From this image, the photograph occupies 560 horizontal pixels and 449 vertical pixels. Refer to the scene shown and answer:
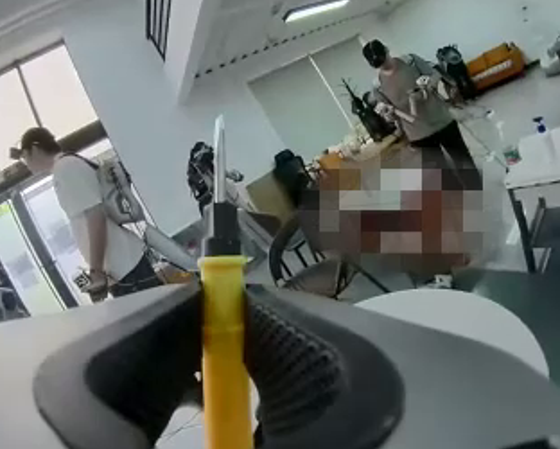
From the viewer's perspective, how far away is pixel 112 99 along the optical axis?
3249 mm

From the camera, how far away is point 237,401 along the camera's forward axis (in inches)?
4.39

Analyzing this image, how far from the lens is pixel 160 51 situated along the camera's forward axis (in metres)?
3.378

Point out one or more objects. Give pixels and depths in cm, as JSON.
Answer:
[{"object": "yellow-handled screwdriver", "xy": [223, 360], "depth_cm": 11.2}]

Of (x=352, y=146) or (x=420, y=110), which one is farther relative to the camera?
(x=352, y=146)

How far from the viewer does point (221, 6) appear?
2.054 m

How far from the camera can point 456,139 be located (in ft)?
7.494

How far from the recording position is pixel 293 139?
485.6 cm

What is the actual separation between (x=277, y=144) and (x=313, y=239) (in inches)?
133.05

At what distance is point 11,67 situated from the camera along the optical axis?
8.540ft

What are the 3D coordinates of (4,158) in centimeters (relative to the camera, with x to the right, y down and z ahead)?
(-421.3, -76.2, 280.8)

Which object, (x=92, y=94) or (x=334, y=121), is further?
(x=334, y=121)

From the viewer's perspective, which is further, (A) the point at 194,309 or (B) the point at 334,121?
(B) the point at 334,121

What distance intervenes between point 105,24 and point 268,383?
5.112 m

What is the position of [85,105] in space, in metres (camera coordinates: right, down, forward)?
(-3.090, -1.790, 3.315)

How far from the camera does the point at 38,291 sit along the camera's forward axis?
3.394 meters

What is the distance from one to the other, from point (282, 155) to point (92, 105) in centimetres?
325.9

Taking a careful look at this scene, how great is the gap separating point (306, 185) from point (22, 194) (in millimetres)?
4724
